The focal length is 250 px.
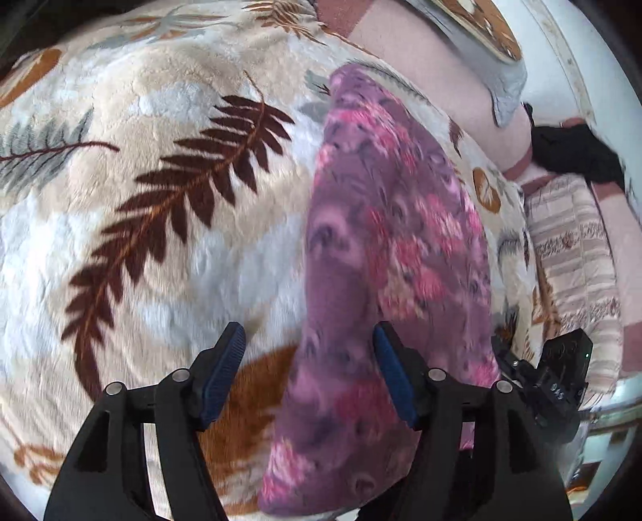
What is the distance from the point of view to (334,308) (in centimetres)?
10.5

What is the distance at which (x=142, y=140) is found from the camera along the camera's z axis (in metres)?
0.10

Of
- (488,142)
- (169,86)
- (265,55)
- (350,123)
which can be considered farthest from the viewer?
(488,142)

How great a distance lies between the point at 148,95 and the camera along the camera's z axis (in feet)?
0.32

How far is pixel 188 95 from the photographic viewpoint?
0.11 meters

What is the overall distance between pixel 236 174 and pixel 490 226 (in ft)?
1.36

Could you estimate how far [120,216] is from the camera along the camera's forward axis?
90mm

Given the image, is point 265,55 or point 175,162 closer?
point 175,162

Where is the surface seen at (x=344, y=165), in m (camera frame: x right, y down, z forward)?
(0.020, -0.056, 0.132)

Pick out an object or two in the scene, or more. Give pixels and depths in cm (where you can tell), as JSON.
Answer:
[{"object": "purple floral garment", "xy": [384, 256]}, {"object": "leaf-patterned fleece blanket", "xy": [168, 120], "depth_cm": 10.6}, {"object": "pink pillow", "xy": [437, 60]}]

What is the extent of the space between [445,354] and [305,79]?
0.27 metres

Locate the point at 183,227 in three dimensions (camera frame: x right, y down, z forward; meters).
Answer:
(-0.061, -0.017, 0.108)

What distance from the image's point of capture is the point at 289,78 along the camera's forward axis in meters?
0.18

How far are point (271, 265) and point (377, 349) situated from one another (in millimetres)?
70

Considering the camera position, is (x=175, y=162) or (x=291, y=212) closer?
(x=175, y=162)

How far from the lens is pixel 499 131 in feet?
1.43

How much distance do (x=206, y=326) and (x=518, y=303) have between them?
48.9cm

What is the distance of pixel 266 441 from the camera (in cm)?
10.5
